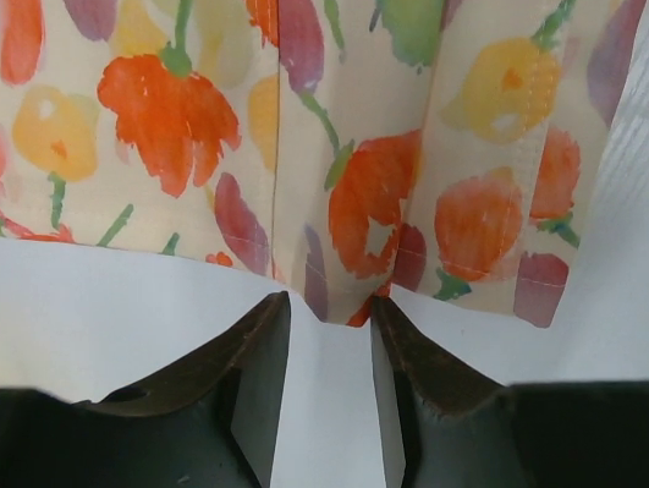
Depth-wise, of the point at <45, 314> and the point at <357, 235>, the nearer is the point at <357, 235>.
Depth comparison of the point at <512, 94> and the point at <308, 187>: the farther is the point at <308, 187>.
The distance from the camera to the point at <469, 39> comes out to 11.8cm.
